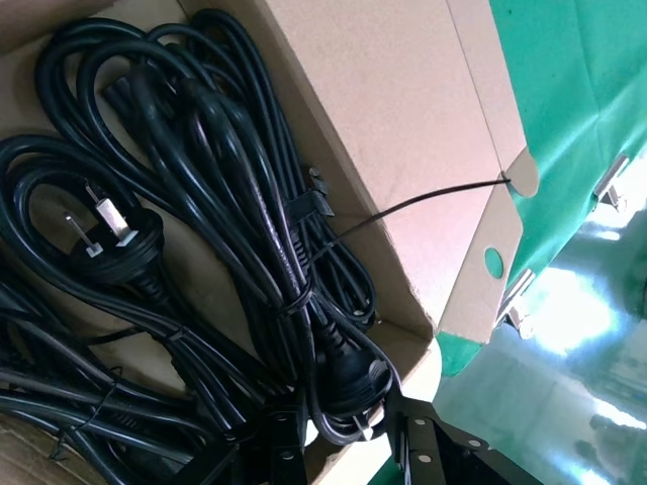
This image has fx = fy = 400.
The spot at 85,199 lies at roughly 15.9 cm from the camera.
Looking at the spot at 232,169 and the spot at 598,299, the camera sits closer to the spot at 232,169.
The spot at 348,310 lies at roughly 23.7 cm from the camera.
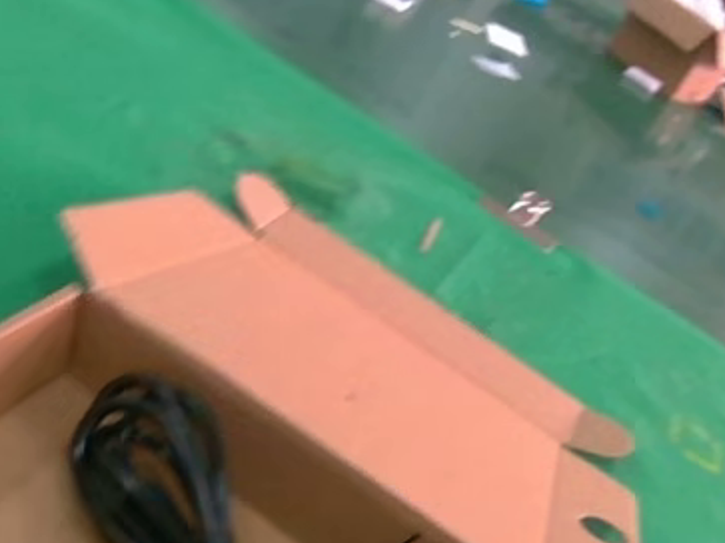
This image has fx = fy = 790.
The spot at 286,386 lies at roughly 36.0 cm from the camera.
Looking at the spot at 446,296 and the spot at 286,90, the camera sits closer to the spot at 446,296.
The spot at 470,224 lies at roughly 63.9 cm from the camera.
